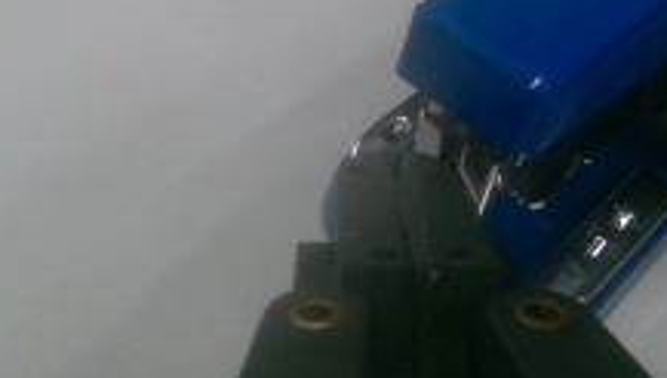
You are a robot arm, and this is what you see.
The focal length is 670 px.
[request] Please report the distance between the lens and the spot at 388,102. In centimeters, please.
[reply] 16.2 centimeters
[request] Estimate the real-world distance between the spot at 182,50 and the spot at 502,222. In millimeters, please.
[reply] 104 millimeters
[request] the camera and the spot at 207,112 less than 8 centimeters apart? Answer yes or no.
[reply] no
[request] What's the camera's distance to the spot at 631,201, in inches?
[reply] 5.0 inches
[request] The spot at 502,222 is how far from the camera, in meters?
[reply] 0.102 meters
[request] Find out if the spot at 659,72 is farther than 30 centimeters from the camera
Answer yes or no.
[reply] no
